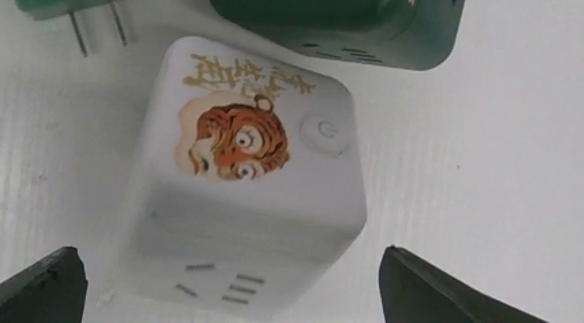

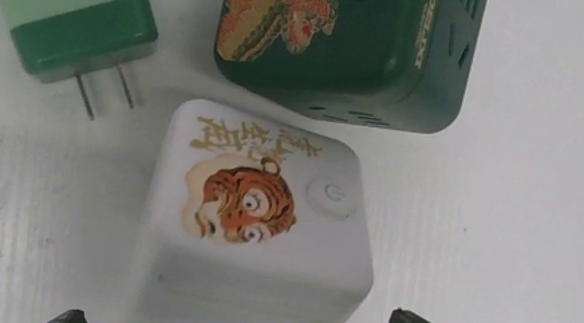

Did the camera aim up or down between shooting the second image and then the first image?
down
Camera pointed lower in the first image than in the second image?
yes
